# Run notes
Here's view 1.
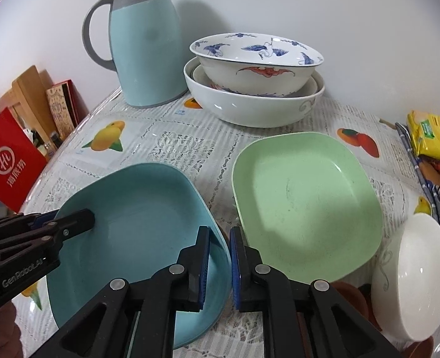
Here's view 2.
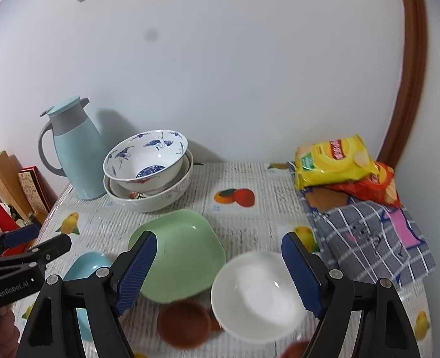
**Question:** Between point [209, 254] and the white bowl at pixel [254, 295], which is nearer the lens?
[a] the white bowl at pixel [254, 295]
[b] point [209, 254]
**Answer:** a

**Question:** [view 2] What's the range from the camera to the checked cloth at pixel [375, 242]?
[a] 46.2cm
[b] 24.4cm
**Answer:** b

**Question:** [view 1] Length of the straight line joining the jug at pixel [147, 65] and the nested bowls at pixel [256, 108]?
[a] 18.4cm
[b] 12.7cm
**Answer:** a

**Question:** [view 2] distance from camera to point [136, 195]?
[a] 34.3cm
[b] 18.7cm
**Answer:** a

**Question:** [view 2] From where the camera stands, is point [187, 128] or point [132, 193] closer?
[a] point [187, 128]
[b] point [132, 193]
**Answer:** b

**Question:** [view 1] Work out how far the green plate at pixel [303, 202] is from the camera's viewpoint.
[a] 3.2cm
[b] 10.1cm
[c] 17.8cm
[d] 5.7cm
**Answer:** c

